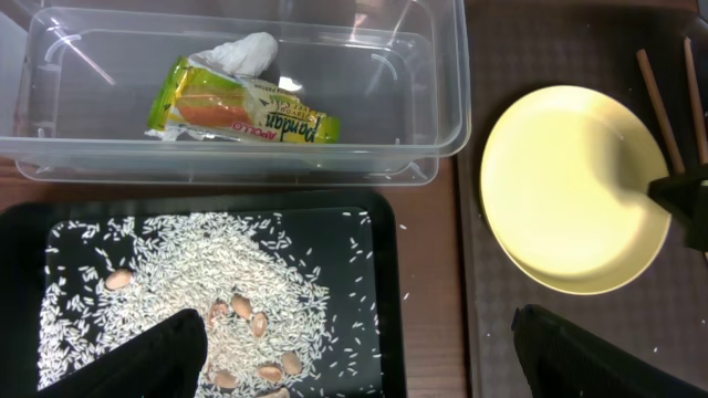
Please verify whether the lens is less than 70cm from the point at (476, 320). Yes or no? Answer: Yes
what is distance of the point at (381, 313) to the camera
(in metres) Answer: 0.295m
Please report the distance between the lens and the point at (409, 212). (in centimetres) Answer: 31.2cm
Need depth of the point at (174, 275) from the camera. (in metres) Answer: 0.275m
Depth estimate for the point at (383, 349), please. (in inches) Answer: 11.5in
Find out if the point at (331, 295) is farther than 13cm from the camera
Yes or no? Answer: Yes
